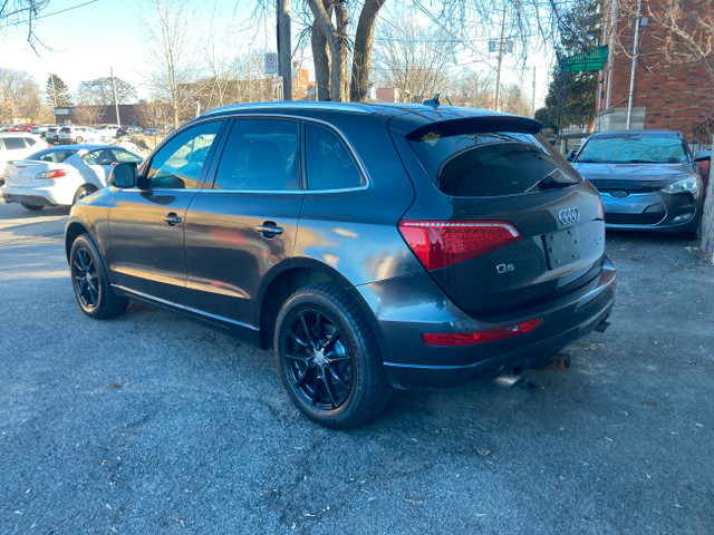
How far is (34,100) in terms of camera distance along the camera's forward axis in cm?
7438

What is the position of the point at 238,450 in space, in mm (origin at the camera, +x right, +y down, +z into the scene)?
(-621, 959, 3012)

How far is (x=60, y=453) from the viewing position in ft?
9.85

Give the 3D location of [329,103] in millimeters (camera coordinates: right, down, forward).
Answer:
(-167, -1005, 3520)

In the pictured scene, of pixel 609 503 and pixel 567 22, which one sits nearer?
pixel 609 503

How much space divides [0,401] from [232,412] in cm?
147

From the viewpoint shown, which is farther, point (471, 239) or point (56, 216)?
point (56, 216)

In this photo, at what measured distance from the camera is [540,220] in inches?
114

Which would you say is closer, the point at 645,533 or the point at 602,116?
the point at 645,533

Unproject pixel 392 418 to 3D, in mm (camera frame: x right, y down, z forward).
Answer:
(204, 876, 3338)

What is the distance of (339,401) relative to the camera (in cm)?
315

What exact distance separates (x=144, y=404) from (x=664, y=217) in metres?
6.95

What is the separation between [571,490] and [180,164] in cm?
329

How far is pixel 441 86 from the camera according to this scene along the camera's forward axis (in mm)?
28516

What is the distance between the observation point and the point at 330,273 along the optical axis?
9.87 ft

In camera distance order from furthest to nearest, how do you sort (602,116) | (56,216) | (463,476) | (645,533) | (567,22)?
1. (602,116)
2. (56,216)
3. (567,22)
4. (463,476)
5. (645,533)

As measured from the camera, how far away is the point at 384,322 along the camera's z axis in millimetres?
2791

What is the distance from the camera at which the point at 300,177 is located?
11.0 ft

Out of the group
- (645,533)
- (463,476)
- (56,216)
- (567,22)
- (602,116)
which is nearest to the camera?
(645,533)

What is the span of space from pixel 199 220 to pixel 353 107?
128cm

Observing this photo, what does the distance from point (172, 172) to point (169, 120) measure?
1288 inches

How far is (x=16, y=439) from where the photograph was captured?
3137mm

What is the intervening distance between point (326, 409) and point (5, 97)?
78.2m
